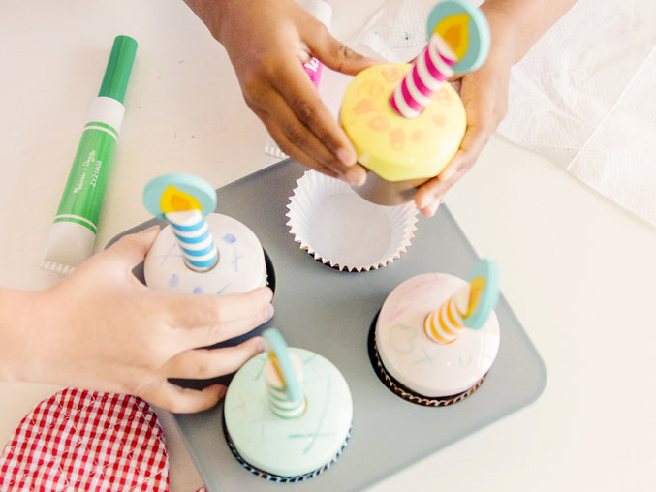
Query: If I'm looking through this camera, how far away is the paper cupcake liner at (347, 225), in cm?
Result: Around 41.8 centimeters.
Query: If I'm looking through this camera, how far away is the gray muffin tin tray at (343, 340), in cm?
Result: Around 38.4 centimeters.
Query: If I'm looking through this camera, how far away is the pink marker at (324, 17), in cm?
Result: Around 45.5 centimeters.
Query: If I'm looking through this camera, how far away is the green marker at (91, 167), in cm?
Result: Around 42.4 centimeters.
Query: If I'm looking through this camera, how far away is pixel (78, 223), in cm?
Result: Around 41.2 centimeters.
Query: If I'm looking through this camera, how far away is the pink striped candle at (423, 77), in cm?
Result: Around 29.8 centimeters.
